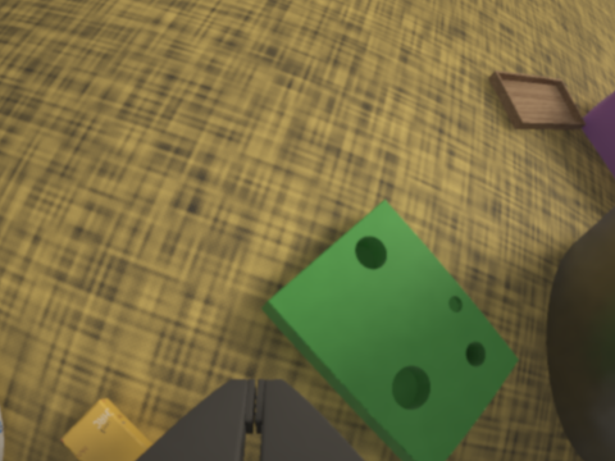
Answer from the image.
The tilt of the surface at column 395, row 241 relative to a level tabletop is 0°.
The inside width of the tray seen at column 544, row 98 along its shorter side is 1.7 inches.
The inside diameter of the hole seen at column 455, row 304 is 0.3 inches.
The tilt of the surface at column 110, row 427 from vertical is 89°.
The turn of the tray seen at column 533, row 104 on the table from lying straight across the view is 16°.
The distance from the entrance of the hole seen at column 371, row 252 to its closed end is 0.5 inches.
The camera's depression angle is 64°.
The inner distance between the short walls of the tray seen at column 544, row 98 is 3.3 inches.
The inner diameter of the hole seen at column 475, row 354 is 0.5 inches.
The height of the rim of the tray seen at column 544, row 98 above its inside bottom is 0.3 inches.
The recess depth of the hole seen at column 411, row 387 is 0.5 inches.
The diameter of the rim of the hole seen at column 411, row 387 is 0.8 inches.
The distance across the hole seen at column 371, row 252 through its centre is 0.6 inches.
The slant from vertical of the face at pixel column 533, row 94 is 90°.
